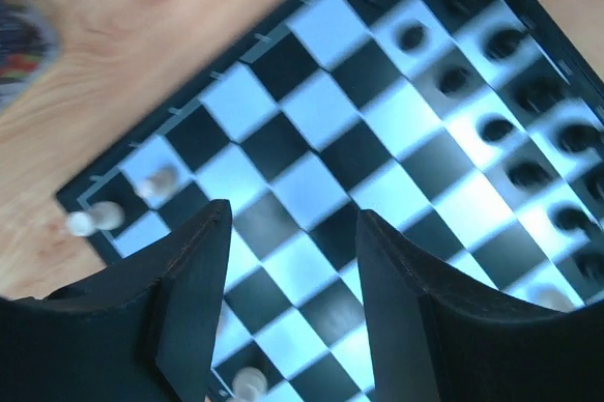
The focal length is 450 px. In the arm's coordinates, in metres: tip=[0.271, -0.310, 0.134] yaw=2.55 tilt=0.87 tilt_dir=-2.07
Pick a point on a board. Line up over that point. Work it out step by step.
Board: pixel (409, 102)
Spot straight below the gripper: (313, 189)
Error right in the picture ≈ 0.051 m
Error up in the picture ≈ 0.049 m
Picture right, in the arm's axes = (cos(yaw), sin(yaw)) = (cos(2.55), sin(2.55)) = (-0.830, 0.558)
Picture up, in the arm's axes = (-sin(yaw), cos(yaw)) = (-0.558, -0.830)
Move = error right * picture right + error up * picture up = 0.051 * (-0.830, 0.558) + 0.049 * (-0.558, -0.830) = (-0.070, -0.012) m
New position = tip + move = (0.271, -0.310) + (-0.070, -0.012) = (0.201, -0.322) m
Distance to move = sqrt((-0.070)^2 + (-0.012)^2) = 0.071 m
Lined up already (within 0.02 m)? 0.071 >= 0.02, so no
